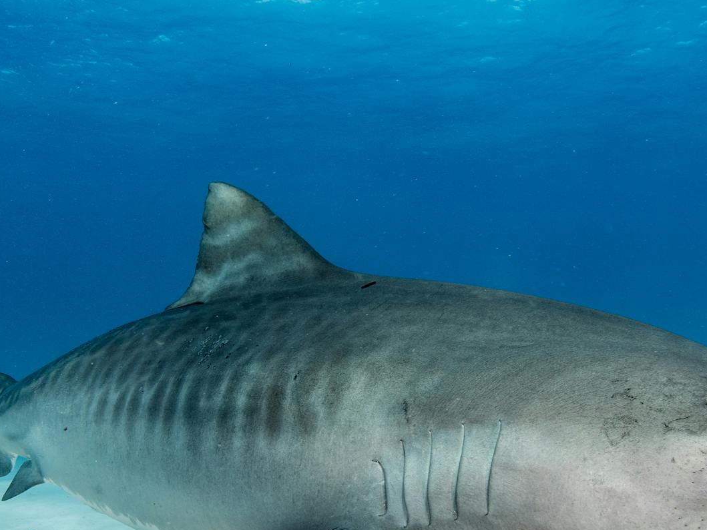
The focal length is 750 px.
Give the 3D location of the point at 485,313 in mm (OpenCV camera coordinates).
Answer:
(491, 182, 2750)

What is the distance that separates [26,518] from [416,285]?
7986 mm

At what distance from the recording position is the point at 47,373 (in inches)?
166

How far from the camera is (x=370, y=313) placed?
116 inches

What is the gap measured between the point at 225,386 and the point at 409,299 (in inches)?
31.9

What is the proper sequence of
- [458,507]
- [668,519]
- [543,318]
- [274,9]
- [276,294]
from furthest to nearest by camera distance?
[274,9]
[276,294]
[543,318]
[458,507]
[668,519]

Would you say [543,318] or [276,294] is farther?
[276,294]

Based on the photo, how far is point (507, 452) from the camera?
7.05ft

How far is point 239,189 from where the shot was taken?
12.1 ft

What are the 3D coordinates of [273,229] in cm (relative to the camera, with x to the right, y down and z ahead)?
(-37, -15, 372)

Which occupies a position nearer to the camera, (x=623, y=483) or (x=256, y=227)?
(x=623, y=483)

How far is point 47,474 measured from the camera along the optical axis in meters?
4.12

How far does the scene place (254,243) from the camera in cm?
375

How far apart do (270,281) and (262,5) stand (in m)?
26.6

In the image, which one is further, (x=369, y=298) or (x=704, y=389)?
(x=369, y=298)

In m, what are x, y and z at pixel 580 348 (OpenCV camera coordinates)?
(0.75, 0.27, 2.38)

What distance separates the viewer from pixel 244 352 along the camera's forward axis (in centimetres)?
315

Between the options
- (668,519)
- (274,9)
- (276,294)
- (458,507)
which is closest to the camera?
(668,519)

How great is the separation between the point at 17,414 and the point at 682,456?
141 inches

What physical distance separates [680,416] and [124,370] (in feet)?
8.42

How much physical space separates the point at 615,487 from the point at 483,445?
43 cm

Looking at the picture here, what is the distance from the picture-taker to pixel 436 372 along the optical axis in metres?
2.50

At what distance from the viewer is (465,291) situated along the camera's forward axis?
2.96 meters
